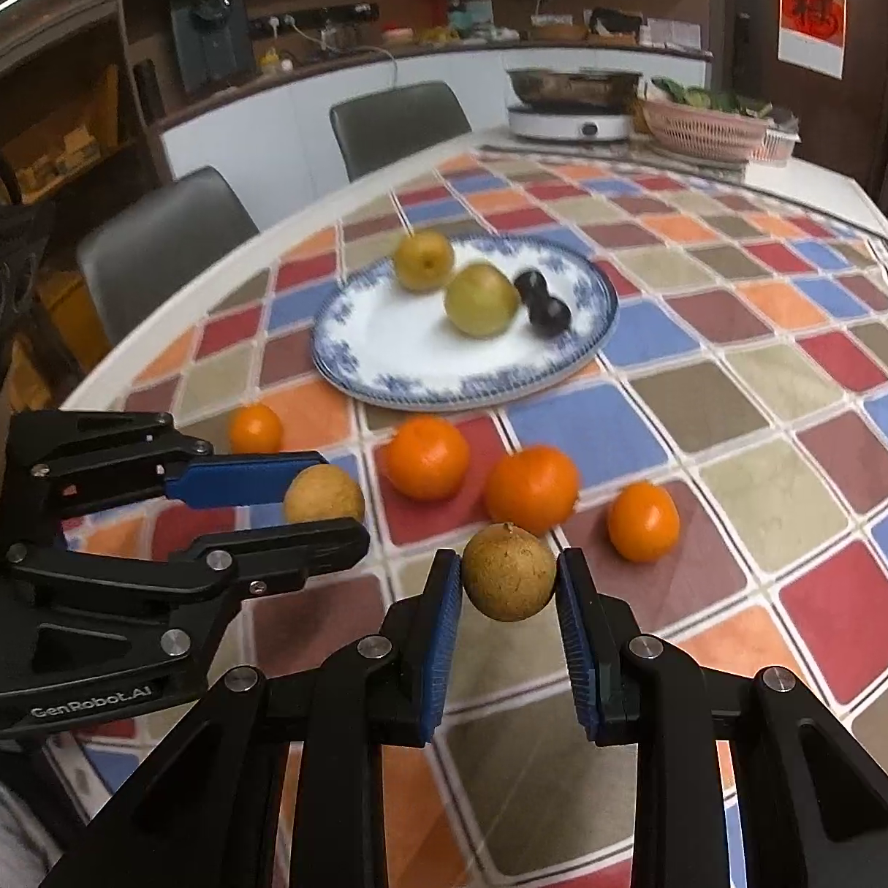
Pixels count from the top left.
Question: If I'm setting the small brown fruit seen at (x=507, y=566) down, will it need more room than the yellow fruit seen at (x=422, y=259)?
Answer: no

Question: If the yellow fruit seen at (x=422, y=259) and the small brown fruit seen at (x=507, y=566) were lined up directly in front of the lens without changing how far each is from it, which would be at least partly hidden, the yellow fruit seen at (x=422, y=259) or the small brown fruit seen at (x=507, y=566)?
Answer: the yellow fruit

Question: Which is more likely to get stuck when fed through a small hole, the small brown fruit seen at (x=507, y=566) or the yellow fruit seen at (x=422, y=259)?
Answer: the yellow fruit

